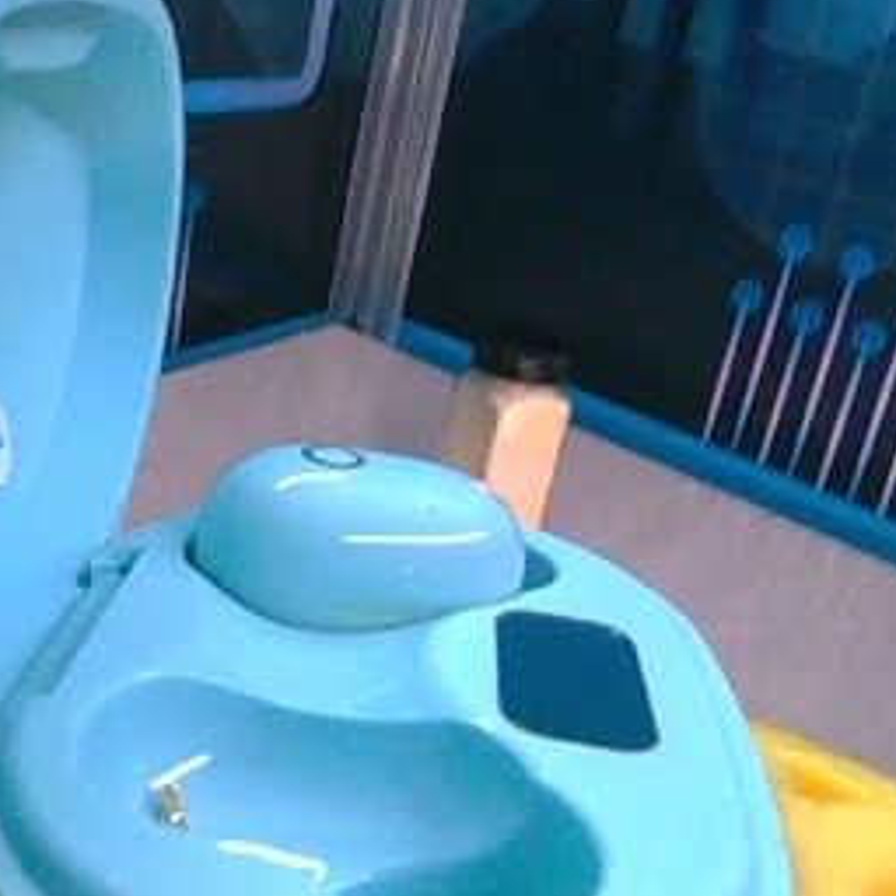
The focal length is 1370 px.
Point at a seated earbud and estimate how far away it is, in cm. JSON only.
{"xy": [330, 537], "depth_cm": 7.9}
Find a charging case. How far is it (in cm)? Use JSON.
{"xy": [376, 834], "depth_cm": 6.6}
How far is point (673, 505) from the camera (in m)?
0.725
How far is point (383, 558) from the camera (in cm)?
7.9
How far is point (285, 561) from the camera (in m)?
0.079
